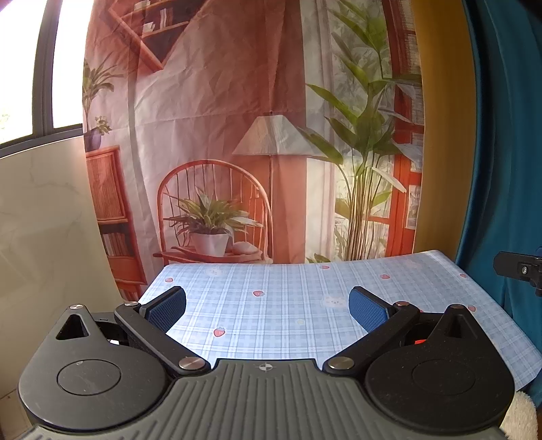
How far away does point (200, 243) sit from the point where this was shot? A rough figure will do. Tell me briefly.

901 mm or so.

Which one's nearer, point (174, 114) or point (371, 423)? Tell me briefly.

Point (371, 423).

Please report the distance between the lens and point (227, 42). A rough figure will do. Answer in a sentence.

The depth is 634 mm.

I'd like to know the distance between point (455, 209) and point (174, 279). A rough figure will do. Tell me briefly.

1032 mm

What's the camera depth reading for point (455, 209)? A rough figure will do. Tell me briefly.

Depth: 785 mm.

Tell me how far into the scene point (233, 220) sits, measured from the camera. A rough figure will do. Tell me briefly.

Close to 855 mm.

